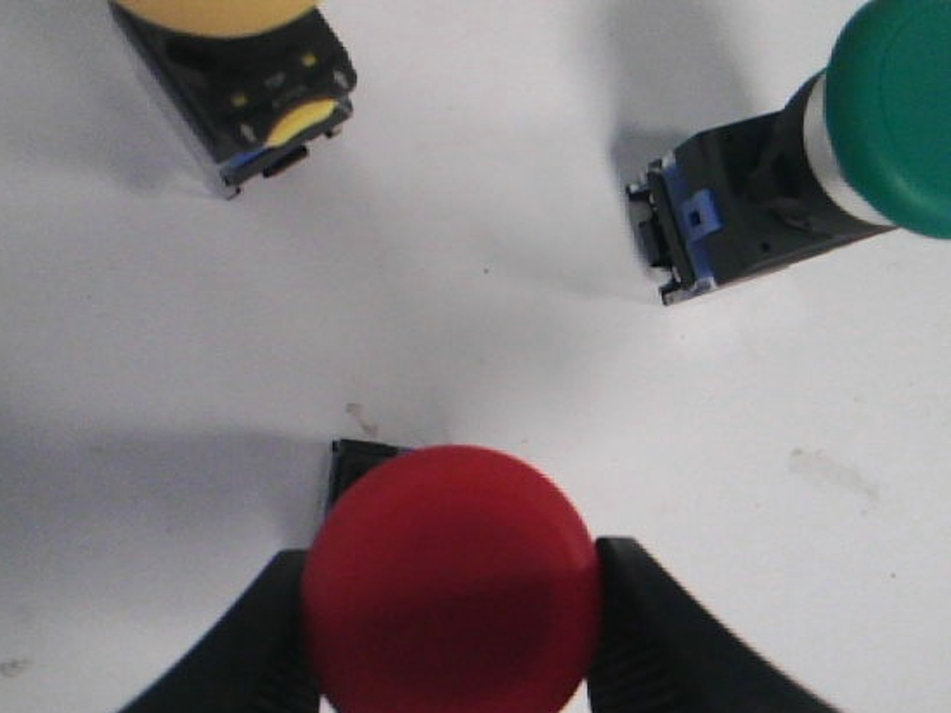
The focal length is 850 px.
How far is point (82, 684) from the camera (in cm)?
17.6
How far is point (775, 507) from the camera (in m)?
0.206
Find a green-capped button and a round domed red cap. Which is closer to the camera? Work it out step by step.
Green-capped button: pixel (927, 77), depth ≈ 12.4 cm
Round domed red cap: pixel (451, 578), depth ≈ 9.9 cm
Depths: 9.9 < 12.4
Answer: round domed red cap
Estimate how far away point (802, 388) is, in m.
0.208
